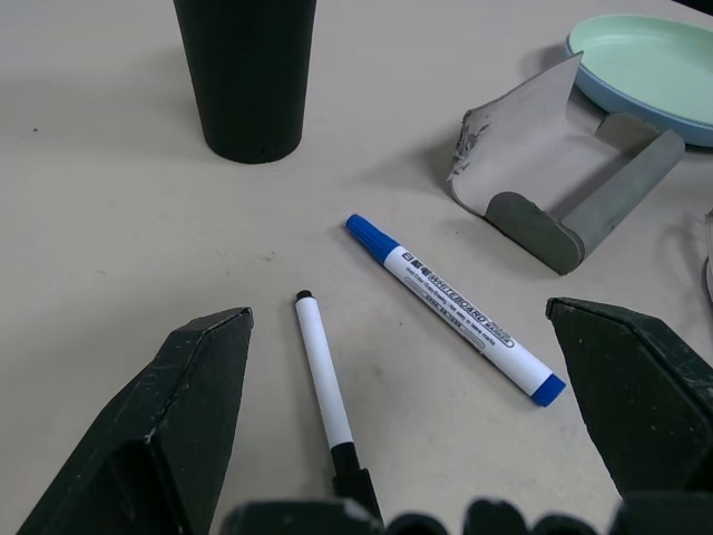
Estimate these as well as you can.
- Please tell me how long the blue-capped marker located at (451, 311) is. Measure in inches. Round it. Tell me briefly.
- Best guess, 4 in.
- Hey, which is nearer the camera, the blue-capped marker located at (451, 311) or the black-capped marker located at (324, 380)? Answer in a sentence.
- The black-capped marker sits closer.
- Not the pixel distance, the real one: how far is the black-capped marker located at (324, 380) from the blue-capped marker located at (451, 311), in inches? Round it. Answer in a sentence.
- It's about 2 in.
